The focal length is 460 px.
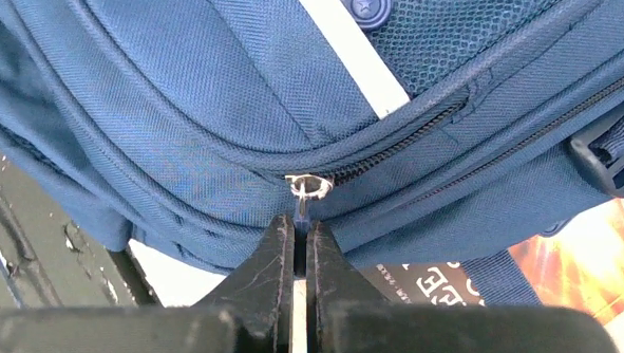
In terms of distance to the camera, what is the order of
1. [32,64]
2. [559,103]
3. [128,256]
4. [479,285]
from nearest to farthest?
[559,103] < [32,64] < [479,285] < [128,256]

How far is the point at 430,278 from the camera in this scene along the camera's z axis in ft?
0.777

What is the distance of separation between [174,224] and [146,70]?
5.9cm

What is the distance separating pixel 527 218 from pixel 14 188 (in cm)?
28.0

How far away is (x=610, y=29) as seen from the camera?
15.2cm

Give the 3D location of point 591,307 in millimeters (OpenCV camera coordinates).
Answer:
(144, 67, 233)

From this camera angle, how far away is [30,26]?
166 millimetres

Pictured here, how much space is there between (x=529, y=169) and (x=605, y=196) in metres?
0.045

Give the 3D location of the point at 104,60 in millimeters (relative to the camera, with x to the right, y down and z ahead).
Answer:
(-73, -41, 160)

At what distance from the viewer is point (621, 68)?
0.529 feet

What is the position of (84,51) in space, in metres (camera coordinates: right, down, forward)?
(-0.081, -0.044, 0.161)

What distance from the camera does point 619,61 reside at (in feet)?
0.522

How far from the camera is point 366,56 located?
135mm

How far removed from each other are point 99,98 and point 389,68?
0.334 feet

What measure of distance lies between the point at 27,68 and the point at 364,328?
0.206 metres

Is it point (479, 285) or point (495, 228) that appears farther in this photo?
point (479, 285)

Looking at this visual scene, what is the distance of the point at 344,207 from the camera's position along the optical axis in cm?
15.7

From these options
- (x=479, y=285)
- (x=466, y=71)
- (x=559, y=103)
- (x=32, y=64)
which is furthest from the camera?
(x=479, y=285)

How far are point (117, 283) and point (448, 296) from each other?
0.599 feet

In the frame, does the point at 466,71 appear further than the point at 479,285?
No

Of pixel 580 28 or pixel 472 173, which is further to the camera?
pixel 472 173

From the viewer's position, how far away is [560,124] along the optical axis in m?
0.169

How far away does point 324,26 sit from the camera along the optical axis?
0.450 feet
